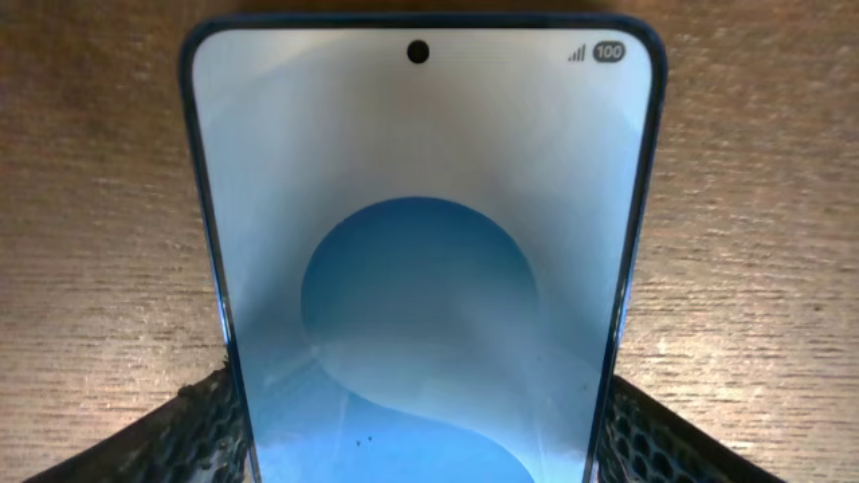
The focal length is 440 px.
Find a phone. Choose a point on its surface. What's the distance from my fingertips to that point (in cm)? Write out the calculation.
Where the fingertips would meet: at (425, 396), depth ≈ 9.5 cm
Phone: at (422, 145), depth ≈ 7.1 cm
Ahead = object depth - fingertip depth = 7.1 - 9.5 = -2.4 cm
Right of the fingertips ≈ 0.0 cm
Down from the fingertips ≈ -5.0 cm
Total distance = sqrt(ahead^2 + right^2 + down^2) = sqrt((-2.4)^2 + 0.0^2 + (-5.0)^2) = 5.5 cm
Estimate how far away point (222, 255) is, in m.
0.078
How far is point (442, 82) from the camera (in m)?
0.069
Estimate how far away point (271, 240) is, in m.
0.077
